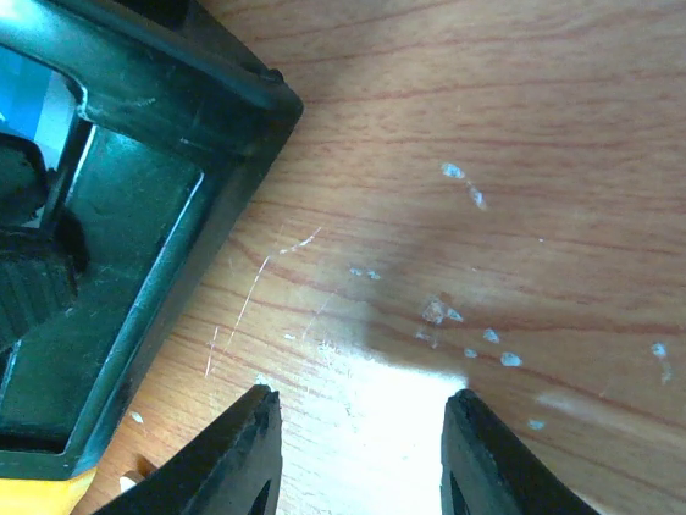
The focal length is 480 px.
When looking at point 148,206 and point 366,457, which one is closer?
point 148,206

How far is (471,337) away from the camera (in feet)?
0.300

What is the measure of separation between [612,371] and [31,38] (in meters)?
0.099

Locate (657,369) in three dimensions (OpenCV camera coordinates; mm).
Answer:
(50, 18, 74)

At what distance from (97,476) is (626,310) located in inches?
8.06

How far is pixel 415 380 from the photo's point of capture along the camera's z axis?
3.97 inches

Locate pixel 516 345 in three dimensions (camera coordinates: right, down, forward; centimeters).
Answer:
(3.2, 1.6, 8.7)

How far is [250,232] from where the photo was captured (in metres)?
0.118

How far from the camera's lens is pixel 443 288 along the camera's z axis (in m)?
0.092

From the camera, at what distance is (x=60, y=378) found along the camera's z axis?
9.9cm

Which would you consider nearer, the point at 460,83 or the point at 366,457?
the point at 460,83

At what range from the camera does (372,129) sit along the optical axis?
0.305ft

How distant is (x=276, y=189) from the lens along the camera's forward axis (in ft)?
0.361

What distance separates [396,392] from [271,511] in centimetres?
3.4

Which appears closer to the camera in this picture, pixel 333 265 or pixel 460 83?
pixel 460 83

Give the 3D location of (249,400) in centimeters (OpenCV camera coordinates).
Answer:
(-1.6, 2.4, 8.1)

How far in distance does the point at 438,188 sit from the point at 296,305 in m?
0.046

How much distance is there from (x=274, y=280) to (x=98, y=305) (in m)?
0.040

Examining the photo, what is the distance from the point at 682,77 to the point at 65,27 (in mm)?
84

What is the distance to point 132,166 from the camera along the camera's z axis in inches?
2.96

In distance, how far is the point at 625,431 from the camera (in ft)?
0.260
